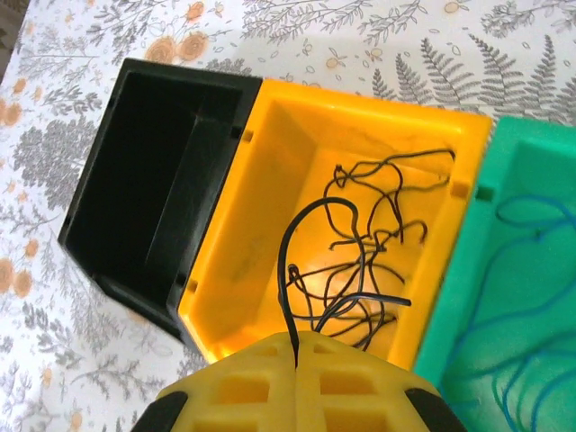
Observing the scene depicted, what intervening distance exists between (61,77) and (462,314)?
18.93 inches

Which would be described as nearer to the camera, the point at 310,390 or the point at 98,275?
the point at 310,390

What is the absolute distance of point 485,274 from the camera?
0.670 ft

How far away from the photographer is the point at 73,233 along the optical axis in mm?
246

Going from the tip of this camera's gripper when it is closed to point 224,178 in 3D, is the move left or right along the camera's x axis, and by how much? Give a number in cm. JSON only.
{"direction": "left", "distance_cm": 3.8}

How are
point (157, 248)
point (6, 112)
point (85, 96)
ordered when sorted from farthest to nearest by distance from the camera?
point (6, 112) > point (85, 96) > point (157, 248)

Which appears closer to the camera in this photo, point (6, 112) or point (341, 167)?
point (341, 167)

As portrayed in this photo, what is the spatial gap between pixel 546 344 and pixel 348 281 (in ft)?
0.372

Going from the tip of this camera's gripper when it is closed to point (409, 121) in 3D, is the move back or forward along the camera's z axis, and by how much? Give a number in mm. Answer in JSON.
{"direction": "forward", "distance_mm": 69}

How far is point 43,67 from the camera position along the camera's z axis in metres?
0.432

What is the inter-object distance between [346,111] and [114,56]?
0.323m

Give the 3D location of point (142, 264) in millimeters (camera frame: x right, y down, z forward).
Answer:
(-130, 42, 307)

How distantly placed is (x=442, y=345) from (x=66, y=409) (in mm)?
350

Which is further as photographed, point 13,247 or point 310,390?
point 13,247

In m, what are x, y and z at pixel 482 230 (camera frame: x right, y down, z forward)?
(0.078, 0.006, 0.142)

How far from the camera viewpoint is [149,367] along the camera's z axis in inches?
11.55

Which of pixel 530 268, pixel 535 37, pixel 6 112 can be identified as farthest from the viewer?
pixel 6 112

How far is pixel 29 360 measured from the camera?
35.4 cm

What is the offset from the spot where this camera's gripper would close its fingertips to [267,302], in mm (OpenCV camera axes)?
(-18, 28, 162)

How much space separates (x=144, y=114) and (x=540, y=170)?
0.254m

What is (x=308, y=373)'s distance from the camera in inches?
2.73

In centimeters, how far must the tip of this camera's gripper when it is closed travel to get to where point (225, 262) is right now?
11.6

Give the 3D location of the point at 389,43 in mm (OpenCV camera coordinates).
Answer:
(72, -126, 256)

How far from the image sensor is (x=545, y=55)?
0.214 meters

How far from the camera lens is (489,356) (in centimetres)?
19.7

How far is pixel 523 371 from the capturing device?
190 millimetres
